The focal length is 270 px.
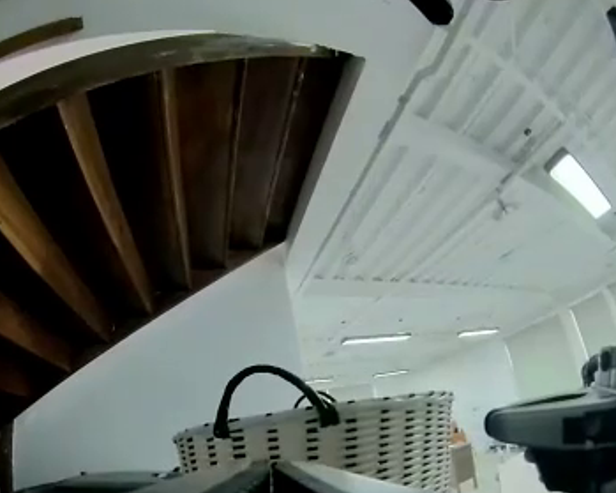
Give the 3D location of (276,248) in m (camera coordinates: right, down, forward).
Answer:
(-0.221, 0.009, 1.898)

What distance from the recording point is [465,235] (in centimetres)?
248.2

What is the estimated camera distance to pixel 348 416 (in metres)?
0.23

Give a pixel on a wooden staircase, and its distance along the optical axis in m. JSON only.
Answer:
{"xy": [60, 207], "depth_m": 0.675}

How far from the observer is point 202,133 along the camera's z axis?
0.97 meters

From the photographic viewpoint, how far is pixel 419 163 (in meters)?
1.77

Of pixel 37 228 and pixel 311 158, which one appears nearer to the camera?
pixel 37 228

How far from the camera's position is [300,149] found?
1.46m

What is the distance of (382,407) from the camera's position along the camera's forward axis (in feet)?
0.80

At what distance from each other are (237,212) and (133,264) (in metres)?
0.65

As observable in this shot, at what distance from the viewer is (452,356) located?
5420mm

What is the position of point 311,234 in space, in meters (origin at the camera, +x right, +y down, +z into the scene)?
(0.023, -0.080, 1.762)

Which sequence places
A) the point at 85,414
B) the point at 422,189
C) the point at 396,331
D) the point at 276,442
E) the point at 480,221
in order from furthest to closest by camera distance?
the point at 396,331 > the point at 480,221 > the point at 422,189 > the point at 85,414 > the point at 276,442

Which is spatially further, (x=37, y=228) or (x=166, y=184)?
(x=166, y=184)

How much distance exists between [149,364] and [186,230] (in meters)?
0.77

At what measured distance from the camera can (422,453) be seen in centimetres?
24.2

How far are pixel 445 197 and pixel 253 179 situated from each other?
147.6 centimetres

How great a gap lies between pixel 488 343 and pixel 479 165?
207.22 inches
